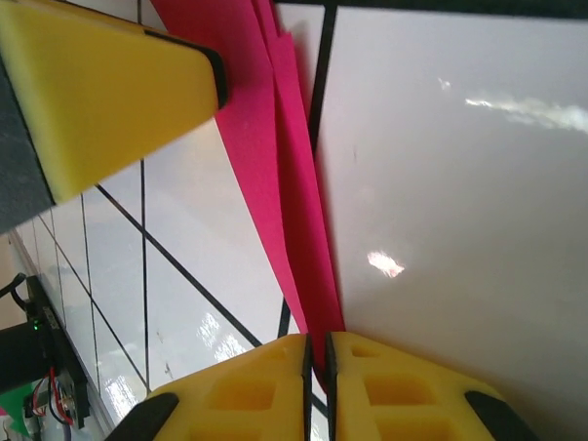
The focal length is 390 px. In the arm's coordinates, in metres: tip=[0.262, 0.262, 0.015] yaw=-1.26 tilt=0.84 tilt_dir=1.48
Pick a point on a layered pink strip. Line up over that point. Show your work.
Layered pink strip: pixel (219, 11)
Spot straight below the gripper: (326, 350)
Error right in the image: about -0.034 m
Error up in the image: about 0.085 m
Image right, in the arm's axes = (cos(yaw), sin(yaw)) = (cos(-1.26), sin(-1.26)) = (0.306, -0.952)
Image up, in the arm's axes = (-sin(yaw), cos(yaw)) = (0.952, 0.306)
Move = error right * image right + error up * image up = -0.034 * (0.306, -0.952) + 0.085 * (0.952, 0.306) = (0.071, 0.058) m
New position = tip + move = (0.262, 0.262) + (0.071, 0.058) = (0.333, 0.320) m
Distance to move = sqrt(0.071^2 + 0.058^2) = 0.092 m
Lined up before moving (within 0.02 m)? 0.092 >= 0.02, so no
